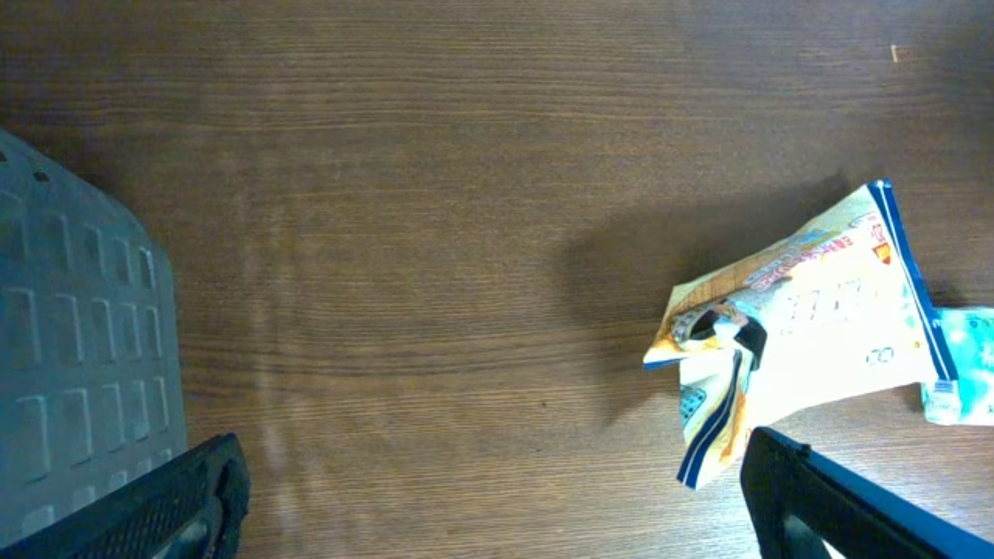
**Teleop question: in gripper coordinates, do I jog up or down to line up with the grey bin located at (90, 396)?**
The gripper should go down.

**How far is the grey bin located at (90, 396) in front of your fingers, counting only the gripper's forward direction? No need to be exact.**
Approximately 4 inches.

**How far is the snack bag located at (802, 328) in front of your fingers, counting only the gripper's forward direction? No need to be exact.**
Approximately 7 inches.

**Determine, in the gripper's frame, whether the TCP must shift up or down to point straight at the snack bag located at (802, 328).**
It's down.

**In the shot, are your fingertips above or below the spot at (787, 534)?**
The fingertips appear above the spot at (787, 534) in the shot.

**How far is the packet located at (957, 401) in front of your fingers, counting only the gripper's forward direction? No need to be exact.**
Approximately 7 inches.

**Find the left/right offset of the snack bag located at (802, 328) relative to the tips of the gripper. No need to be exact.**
Approximately 7 inches right.

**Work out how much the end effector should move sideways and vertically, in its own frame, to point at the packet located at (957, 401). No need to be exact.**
It's 12 inches right and 6 inches down.

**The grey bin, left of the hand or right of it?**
I'd say left.

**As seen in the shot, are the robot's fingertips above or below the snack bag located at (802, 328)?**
The robot's fingertips appear below the snack bag located at (802, 328) in the shot.

